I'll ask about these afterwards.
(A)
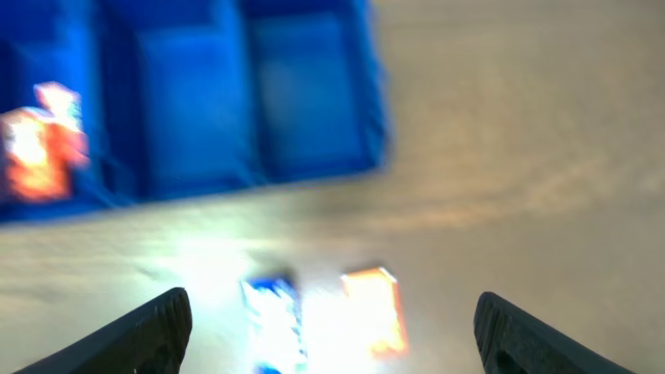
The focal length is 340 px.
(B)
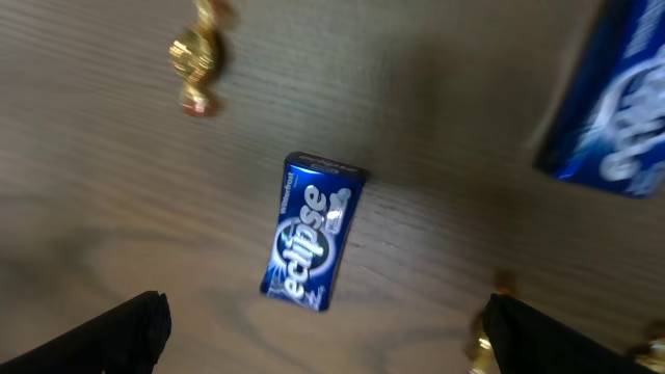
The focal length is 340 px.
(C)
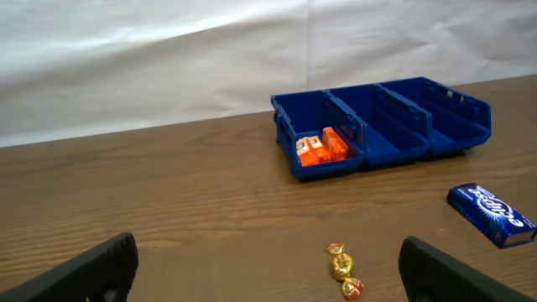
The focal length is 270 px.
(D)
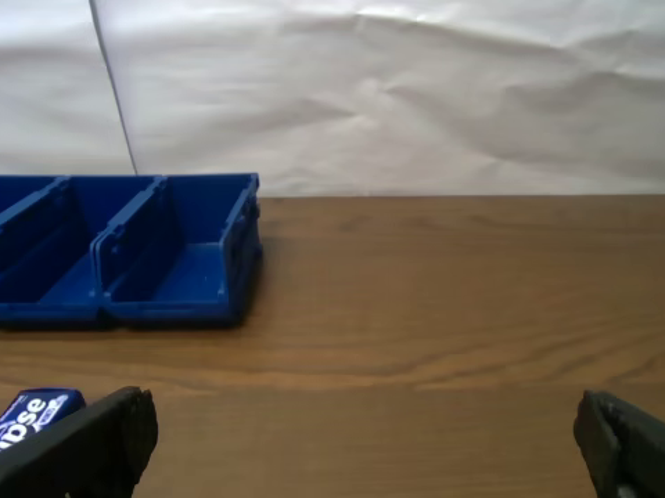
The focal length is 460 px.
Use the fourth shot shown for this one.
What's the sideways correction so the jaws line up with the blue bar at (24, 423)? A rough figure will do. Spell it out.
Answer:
Left by eight inches
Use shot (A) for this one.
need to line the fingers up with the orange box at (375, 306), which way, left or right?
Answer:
Right
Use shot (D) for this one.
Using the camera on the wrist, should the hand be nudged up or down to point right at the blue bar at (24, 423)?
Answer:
Down
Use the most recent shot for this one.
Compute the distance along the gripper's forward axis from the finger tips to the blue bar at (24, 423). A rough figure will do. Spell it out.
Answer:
Four inches
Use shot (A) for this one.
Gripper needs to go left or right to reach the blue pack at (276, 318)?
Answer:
Left
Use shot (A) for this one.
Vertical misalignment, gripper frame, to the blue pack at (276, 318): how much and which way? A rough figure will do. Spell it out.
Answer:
Down by five inches
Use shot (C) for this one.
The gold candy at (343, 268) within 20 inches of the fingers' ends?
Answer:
Yes
